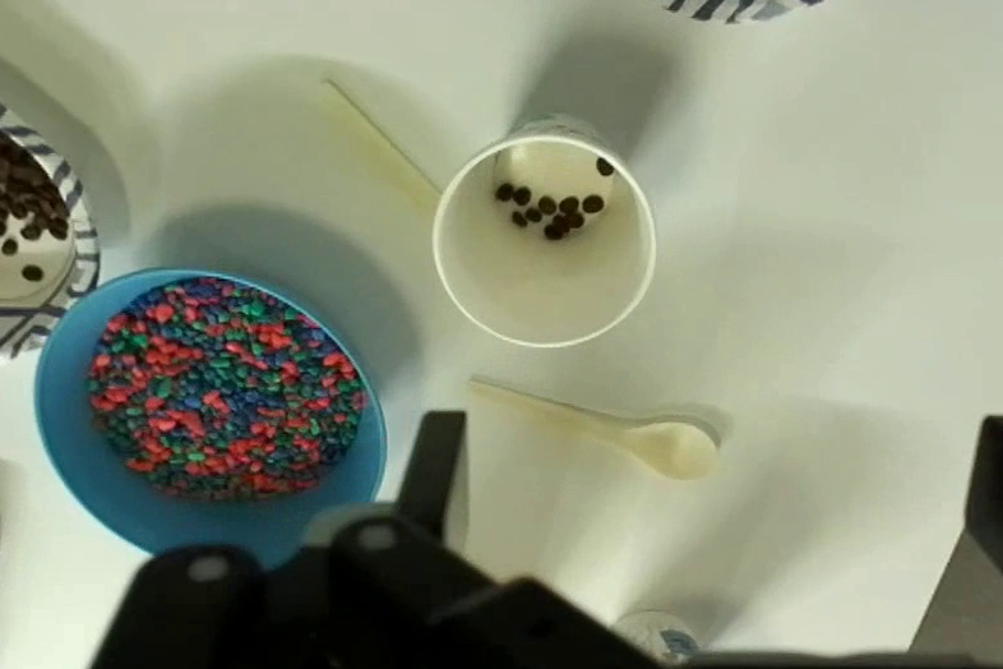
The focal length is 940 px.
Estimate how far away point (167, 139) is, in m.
0.472
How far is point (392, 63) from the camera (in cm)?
45.0
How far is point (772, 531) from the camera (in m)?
0.556
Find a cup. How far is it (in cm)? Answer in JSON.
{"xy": [548, 280], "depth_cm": 43.0}
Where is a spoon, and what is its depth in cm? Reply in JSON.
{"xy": [671, 442], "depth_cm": 53.2}
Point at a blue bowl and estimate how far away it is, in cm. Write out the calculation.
Location: (161, 522)
Opposite edges: (36, 393), (385, 438)
Apparent size = √((385 − 36)² + (438 − 393)²) = 352 px
Real size ≈ 17.3 cm
Distance = focal length × real size / apparent size = 940 × 17.3 / 352 = 46.2 cm
